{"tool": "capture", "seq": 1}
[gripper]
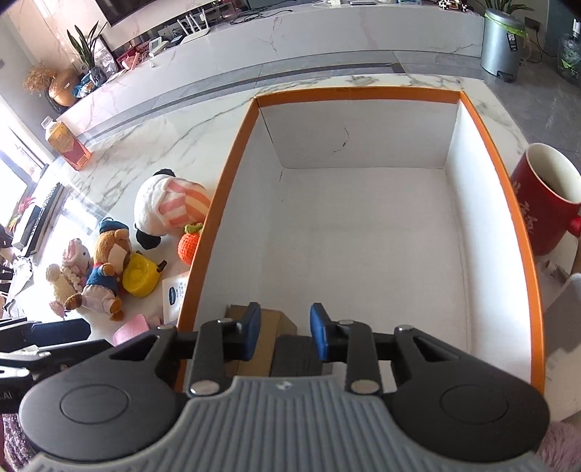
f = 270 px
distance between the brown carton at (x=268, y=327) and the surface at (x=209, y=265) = 2.3 in
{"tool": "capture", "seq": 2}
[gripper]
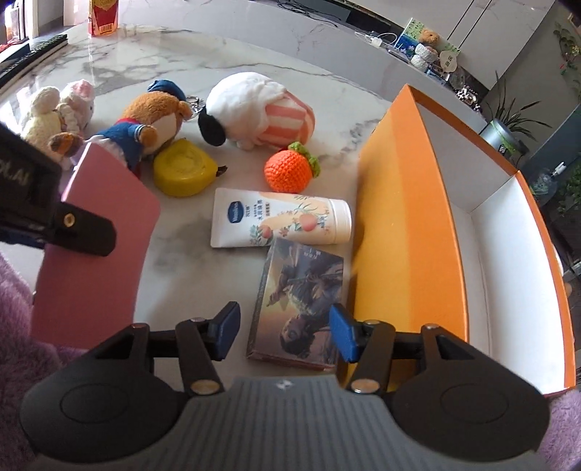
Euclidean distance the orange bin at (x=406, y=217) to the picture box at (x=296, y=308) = 3.8 in
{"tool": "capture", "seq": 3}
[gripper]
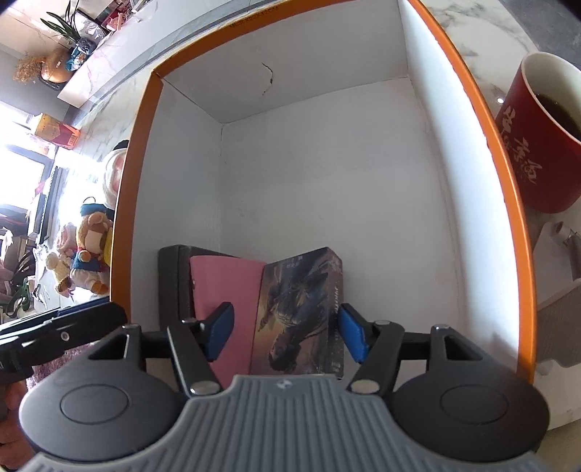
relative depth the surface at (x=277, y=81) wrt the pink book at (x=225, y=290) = 2.3 in
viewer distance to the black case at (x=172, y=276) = 7.0 in
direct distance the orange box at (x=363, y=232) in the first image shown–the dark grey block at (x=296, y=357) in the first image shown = 6.2 in
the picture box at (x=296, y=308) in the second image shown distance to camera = 6.9 in
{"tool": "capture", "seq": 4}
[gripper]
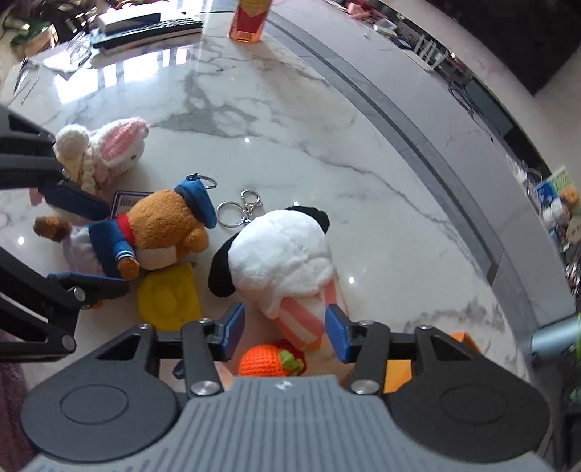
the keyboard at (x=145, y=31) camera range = 12.5 in
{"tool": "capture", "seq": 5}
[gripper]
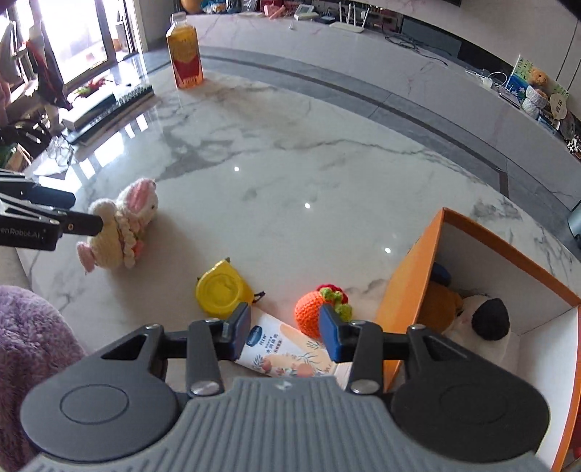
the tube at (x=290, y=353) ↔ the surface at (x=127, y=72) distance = 96.5 in
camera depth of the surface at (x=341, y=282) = 11.1 in
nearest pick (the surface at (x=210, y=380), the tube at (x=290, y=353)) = the surface at (x=210, y=380)
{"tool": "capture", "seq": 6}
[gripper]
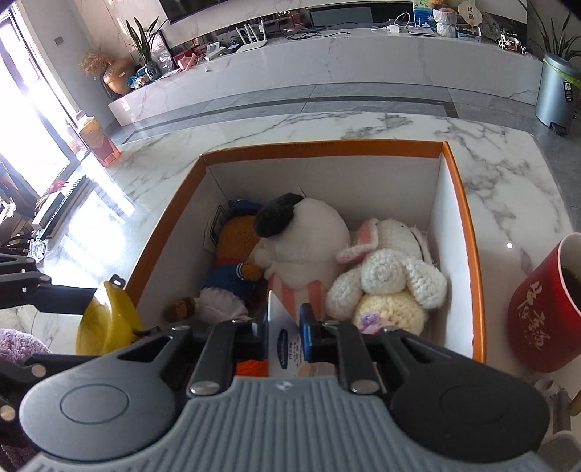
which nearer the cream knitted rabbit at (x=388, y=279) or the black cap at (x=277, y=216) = the cream knitted rabbit
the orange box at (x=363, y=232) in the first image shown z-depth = 10.8 in
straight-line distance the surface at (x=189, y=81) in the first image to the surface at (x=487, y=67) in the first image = 75.1 in
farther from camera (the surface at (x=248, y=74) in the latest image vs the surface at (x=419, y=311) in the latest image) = the surface at (x=248, y=74) in the latest image
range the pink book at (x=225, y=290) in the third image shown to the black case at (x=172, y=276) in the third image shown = 1.8 in
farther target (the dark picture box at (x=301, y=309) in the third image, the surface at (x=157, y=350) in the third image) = the dark picture box at (x=301, y=309) in the third image
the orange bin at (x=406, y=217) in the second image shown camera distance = 6.9 in
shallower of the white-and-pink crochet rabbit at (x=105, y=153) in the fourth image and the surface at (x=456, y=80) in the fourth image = the white-and-pink crochet rabbit at (x=105, y=153) in the fourth image
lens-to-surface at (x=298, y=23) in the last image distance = 53.9 in
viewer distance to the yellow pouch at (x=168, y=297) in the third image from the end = 7.3 in
